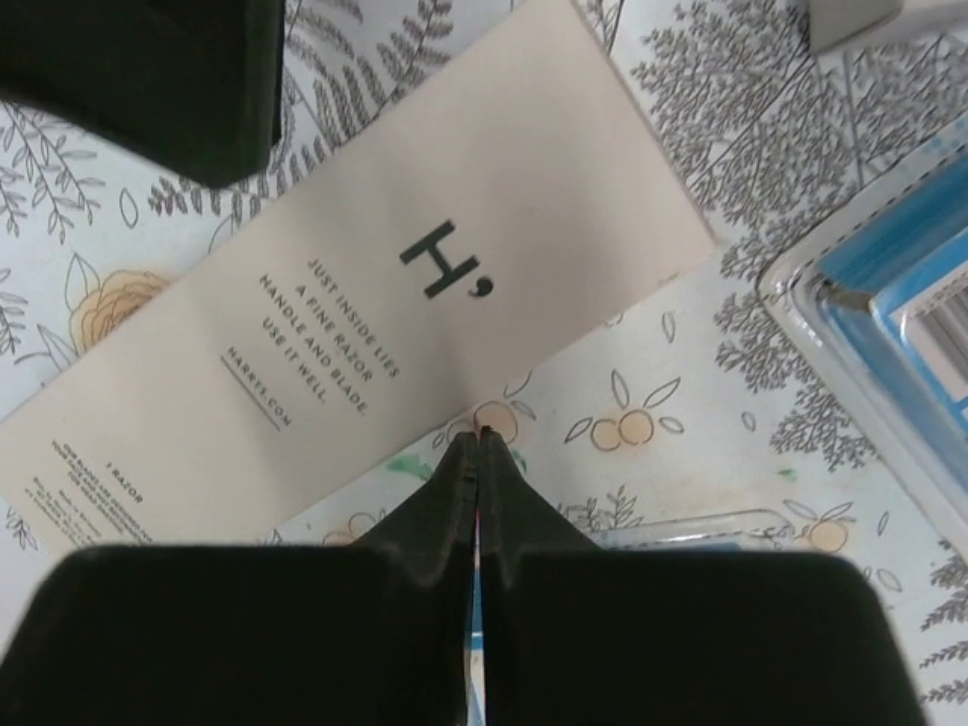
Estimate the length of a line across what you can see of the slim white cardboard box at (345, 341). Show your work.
Physical span ≈ 5.4 cm
Edge pixels: (265, 212), (408, 442)
Apparent span = √((408 − 265)² + (442 − 212)²) = 271 px
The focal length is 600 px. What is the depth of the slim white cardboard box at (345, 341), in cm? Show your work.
Depth = focal length × physical span / apparent span = 600 × 5.4 / 271 = 12.0 cm
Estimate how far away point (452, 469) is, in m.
0.115
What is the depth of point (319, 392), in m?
0.123
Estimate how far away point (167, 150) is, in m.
0.089
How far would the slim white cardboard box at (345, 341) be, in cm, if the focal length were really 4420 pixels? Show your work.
Depth = focal length × physical span / apparent span = 4420 × 5.4 / 271 = 88.1 cm
